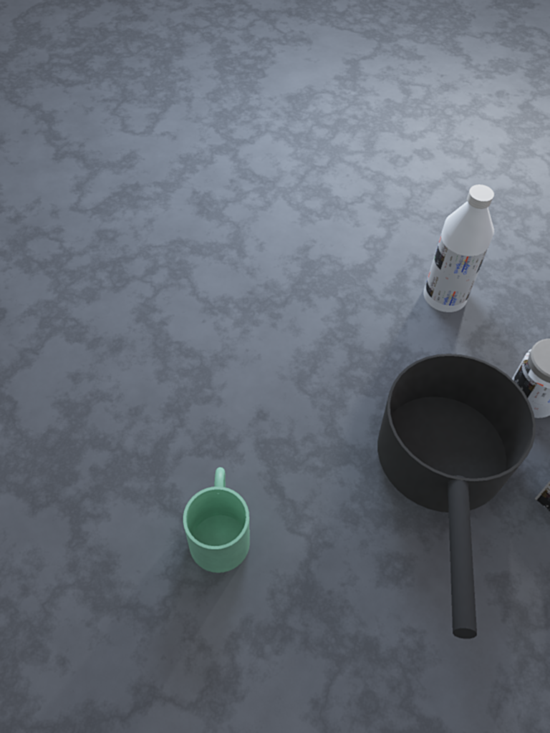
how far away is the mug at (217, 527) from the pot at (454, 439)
0.32m
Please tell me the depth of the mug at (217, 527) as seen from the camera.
0.78m
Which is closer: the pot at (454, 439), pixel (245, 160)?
The pot at (454, 439)
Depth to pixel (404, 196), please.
1.12m
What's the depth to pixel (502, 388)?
0.82m
